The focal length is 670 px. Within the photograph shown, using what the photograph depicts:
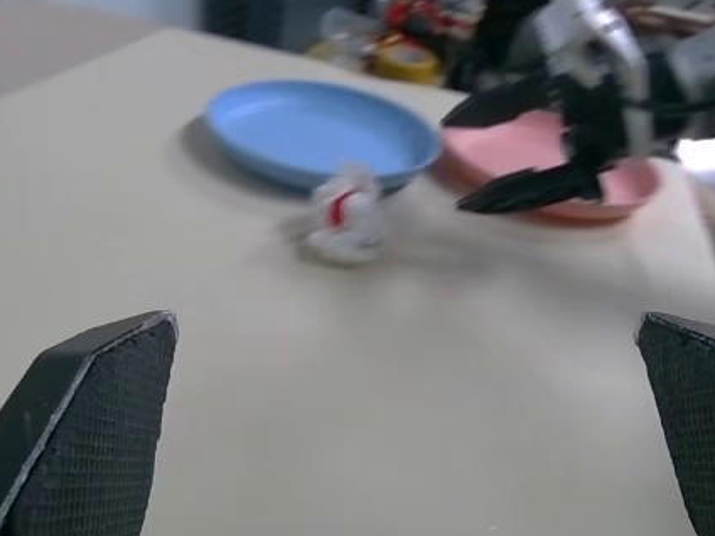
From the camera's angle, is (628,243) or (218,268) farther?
(628,243)

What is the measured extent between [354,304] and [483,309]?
7.8 centimetres

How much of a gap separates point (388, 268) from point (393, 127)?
21.2 centimetres

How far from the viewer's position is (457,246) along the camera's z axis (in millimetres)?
459

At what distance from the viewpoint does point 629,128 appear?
1.295 feet

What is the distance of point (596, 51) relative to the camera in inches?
15.24

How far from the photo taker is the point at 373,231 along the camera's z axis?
42.4cm

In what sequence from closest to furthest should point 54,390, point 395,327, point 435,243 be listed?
point 54,390
point 395,327
point 435,243

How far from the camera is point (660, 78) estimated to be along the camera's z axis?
0.39 metres

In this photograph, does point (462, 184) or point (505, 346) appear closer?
point (505, 346)

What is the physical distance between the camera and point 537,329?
39.4cm

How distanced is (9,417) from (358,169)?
0.38 metres

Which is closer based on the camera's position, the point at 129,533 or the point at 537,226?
the point at 129,533

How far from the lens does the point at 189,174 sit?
482mm

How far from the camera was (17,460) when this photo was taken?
6.1 cm

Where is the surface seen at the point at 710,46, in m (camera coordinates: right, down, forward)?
(0.207, -0.130, 0.393)

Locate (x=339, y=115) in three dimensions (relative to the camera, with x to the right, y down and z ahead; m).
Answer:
(-0.016, -0.139, 0.611)

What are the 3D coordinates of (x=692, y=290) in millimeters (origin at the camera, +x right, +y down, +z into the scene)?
(233, 16, 467)

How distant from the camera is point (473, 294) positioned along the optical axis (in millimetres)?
413

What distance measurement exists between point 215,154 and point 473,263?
21.8cm

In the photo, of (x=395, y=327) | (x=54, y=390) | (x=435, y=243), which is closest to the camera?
(x=54, y=390)

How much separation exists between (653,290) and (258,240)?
26.8 centimetres

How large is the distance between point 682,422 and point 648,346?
14 mm
